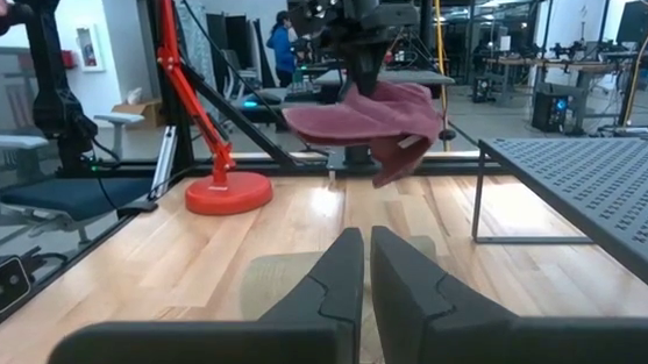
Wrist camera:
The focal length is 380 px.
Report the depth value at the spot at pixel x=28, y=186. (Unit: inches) Around 66.1 inches.
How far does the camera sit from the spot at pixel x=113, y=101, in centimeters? Around 499.6 centimeters.
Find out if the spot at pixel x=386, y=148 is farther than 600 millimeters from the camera No.
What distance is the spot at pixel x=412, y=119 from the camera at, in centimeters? Around 42.3 centimeters.
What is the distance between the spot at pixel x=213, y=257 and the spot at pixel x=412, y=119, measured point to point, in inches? Around 11.8 inches.
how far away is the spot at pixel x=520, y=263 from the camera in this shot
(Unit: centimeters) Around 44.8 centimeters.
